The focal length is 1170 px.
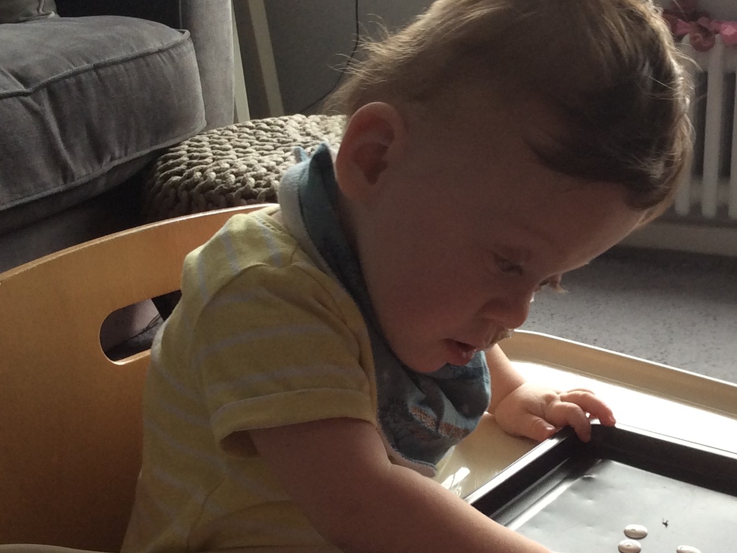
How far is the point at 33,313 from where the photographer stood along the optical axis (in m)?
0.71

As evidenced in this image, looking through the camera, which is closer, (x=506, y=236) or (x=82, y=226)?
(x=506, y=236)

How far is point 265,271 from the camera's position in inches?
25.0

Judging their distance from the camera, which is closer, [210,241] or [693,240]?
[210,241]

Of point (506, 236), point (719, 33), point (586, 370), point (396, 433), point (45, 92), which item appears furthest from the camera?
point (719, 33)

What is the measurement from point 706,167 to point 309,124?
3.08 feet

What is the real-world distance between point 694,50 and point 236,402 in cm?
195

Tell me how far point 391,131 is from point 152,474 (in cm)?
25

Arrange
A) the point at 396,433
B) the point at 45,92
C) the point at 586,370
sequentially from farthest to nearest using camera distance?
the point at 45,92
the point at 586,370
the point at 396,433

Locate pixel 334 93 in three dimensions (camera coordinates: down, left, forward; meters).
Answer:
(-0.10, 0.02, 0.66)

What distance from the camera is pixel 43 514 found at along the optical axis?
0.73m

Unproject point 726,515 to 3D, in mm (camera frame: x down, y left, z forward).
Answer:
(134, -201, 632)

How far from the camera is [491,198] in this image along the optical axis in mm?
603

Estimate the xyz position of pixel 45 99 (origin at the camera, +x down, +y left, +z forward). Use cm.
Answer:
(-23, 43, 166)

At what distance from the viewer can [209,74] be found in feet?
6.86

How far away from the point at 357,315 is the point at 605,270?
1.93m

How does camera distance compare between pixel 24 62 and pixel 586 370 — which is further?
pixel 24 62

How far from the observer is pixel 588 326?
7.16 feet

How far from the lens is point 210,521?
2.15 ft

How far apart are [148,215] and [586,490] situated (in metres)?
1.21

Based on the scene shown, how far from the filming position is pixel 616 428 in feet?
2.35

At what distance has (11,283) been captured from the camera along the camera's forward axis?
27.4 inches

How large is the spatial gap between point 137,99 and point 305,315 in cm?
125
